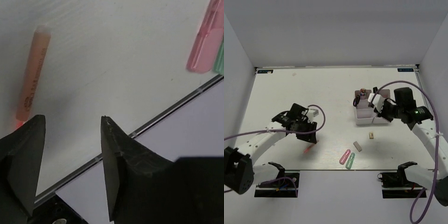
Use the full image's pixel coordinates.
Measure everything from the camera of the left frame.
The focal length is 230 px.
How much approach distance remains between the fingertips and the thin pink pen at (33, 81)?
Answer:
4.9 centimetres along the approach axis.
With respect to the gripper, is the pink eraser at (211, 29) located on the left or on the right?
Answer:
For the pink eraser at (211, 29), it's right.
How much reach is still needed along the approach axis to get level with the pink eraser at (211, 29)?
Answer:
11.3 centimetres more.
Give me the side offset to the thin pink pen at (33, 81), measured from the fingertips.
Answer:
Looks like 3.4 centimetres to the left.
